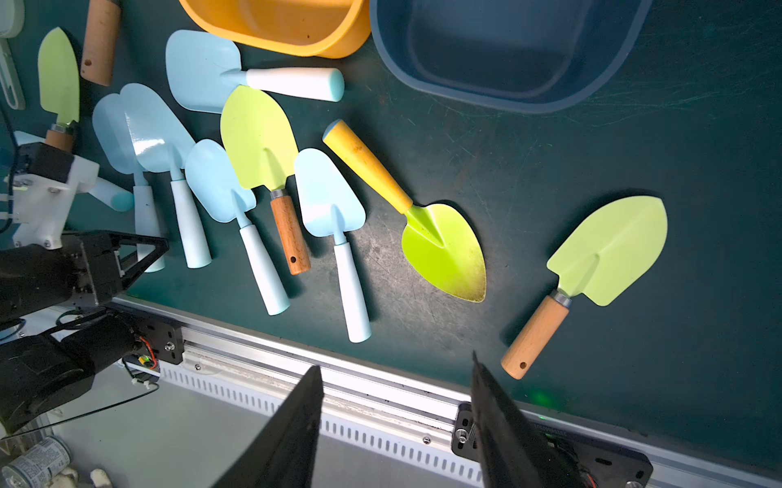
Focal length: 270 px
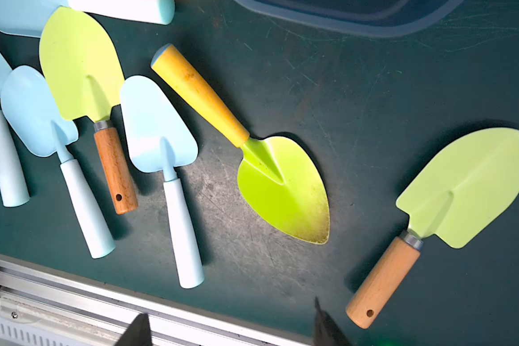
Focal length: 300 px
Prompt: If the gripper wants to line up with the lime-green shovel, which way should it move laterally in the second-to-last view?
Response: right

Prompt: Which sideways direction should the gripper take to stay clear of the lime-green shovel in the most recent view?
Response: left

